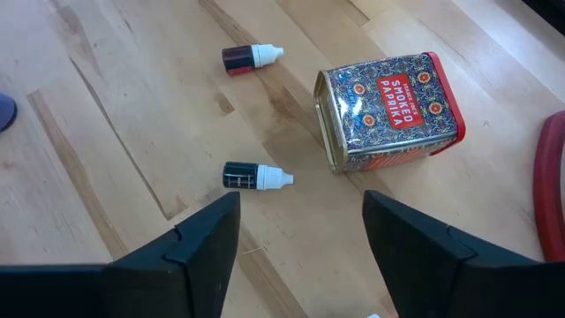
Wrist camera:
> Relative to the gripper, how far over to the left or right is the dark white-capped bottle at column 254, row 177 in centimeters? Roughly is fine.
3 cm left
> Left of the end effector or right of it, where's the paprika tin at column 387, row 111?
right
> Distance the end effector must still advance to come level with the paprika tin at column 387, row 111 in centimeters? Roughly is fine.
about 9 cm
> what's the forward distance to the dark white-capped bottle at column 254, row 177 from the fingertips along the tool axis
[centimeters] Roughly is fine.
about 8 cm
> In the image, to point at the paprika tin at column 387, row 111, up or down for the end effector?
up
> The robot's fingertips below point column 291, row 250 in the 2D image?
no
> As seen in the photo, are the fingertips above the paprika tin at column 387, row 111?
no
